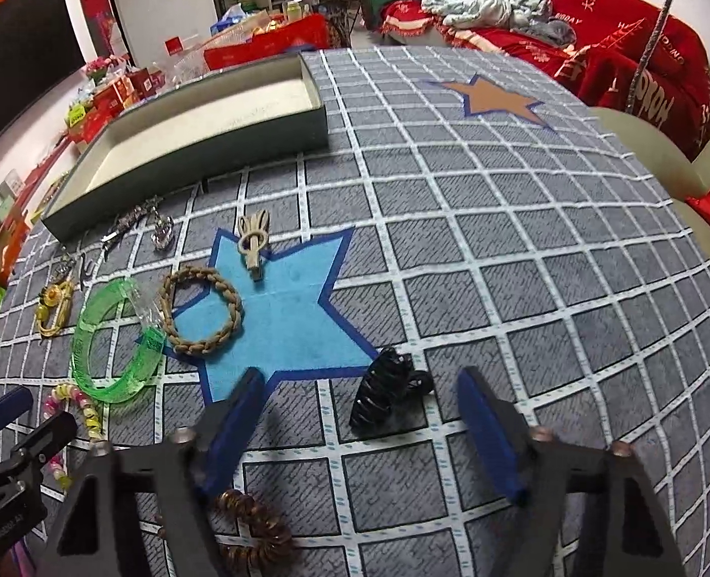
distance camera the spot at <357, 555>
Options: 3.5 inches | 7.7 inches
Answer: 3.5 inches
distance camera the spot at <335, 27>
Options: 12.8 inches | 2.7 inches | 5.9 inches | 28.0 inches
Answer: 28.0 inches
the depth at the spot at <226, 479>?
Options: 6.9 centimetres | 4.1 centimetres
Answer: 6.9 centimetres
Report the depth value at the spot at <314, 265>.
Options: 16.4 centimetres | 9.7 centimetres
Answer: 16.4 centimetres
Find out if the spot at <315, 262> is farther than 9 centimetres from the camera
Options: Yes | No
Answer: Yes
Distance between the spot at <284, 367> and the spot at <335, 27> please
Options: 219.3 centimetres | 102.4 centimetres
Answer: 102.4 centimetres
